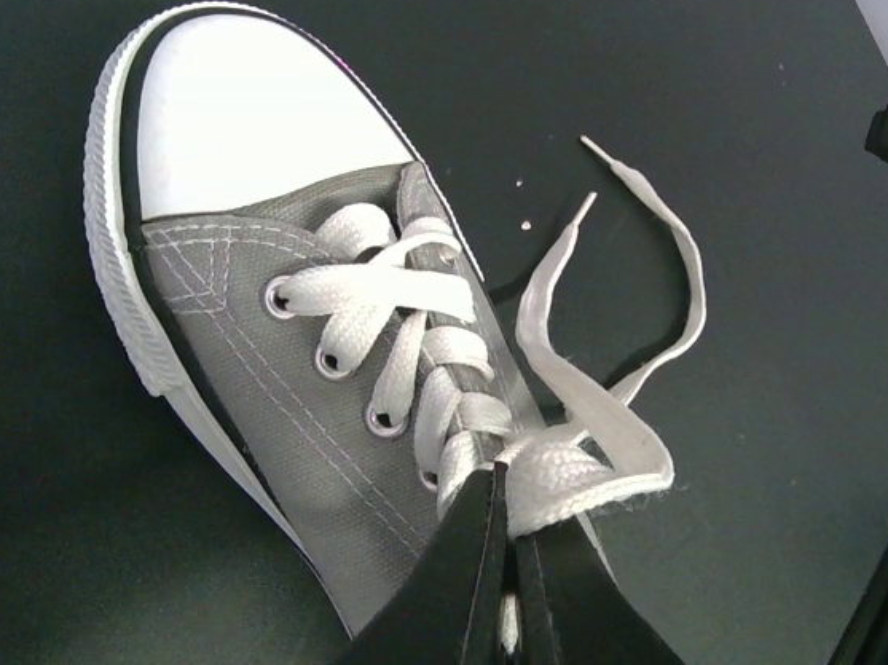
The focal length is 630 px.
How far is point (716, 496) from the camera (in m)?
0.255
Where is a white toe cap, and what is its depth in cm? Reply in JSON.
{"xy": [251, 114], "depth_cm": 14.2}
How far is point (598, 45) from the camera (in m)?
0.301
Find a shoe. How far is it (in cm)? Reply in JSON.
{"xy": [286, 267], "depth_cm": 12.9}
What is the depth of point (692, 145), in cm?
32.4
